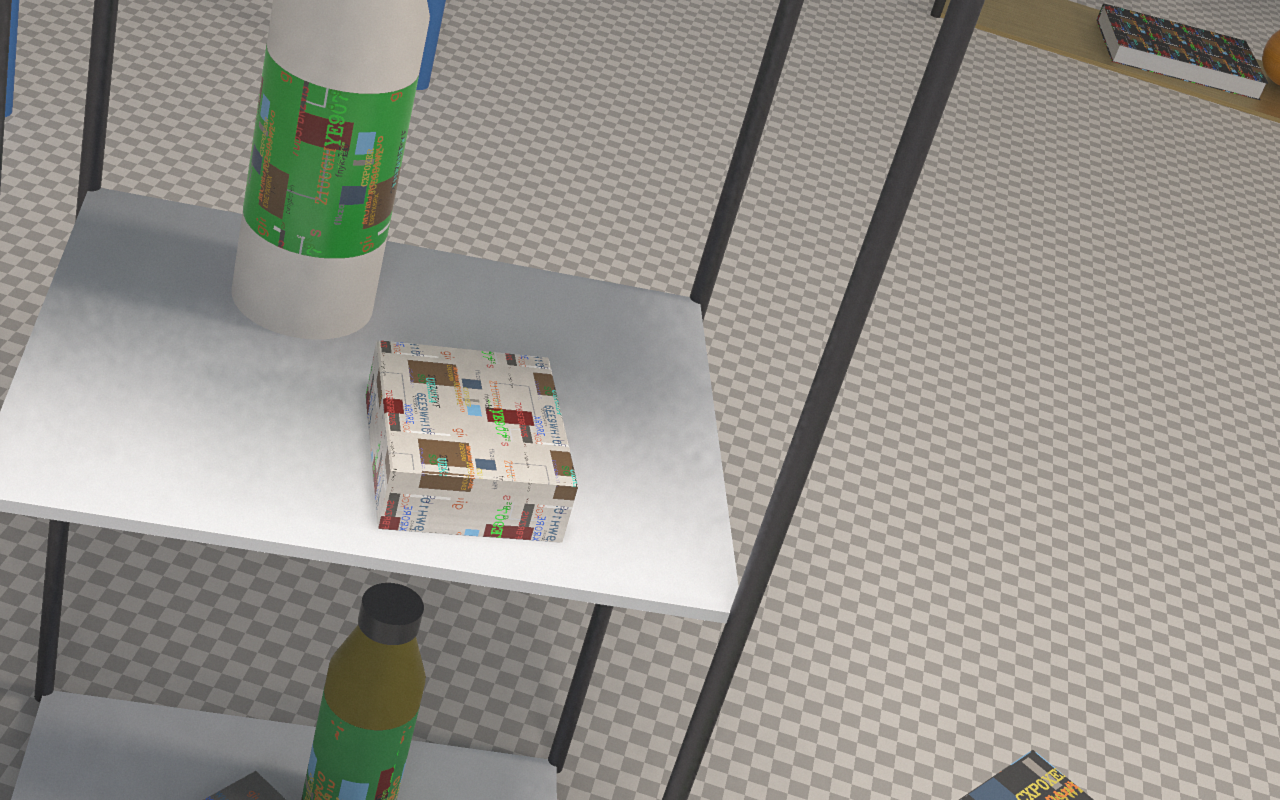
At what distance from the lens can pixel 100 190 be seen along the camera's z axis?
2.731 feet

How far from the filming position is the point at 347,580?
1143 millimetres

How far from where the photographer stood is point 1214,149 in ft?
6.706

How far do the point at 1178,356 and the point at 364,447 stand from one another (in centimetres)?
107.7

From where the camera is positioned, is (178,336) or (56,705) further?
(56,705)

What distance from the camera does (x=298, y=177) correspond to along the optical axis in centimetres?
73.6

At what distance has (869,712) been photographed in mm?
1161

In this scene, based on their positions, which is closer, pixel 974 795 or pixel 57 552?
pixel 974 795

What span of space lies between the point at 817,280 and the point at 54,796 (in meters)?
0.836

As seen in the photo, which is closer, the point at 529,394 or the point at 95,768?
the point at 529,394

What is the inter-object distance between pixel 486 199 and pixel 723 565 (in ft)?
2.909

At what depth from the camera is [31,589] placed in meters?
1.072

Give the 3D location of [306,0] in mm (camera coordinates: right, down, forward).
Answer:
(-124, -149, 701)

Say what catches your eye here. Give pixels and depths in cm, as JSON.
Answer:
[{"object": "box", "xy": [468, 443], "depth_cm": 69.9}]

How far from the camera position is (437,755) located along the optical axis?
1.037 meters

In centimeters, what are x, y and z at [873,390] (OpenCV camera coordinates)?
(18.3, -0.7, 146.9)

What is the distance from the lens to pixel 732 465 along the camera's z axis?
1340mm

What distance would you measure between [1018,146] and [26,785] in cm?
127.8
